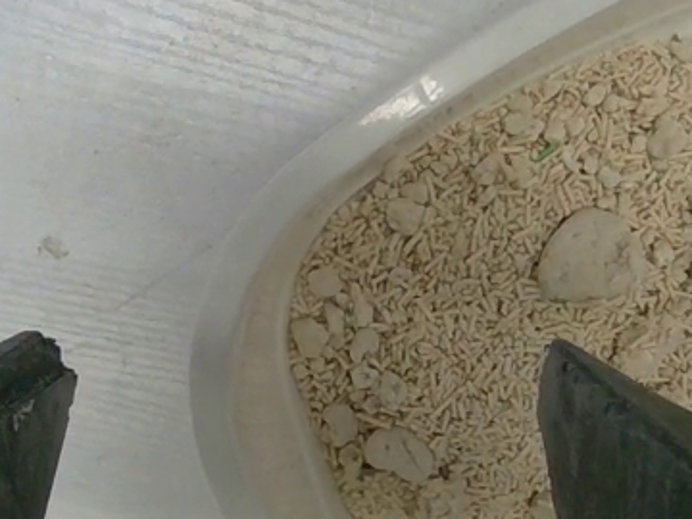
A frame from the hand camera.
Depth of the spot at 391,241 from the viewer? approx. 24 centimeters
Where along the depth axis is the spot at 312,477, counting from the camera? approx. 24 centimeters
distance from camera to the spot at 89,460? approx. 26 centimeters
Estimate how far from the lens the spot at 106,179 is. approx. 24 centimeters
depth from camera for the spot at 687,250 approx. 25 centimeters
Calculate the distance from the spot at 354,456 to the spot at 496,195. approx. 9 centimeters
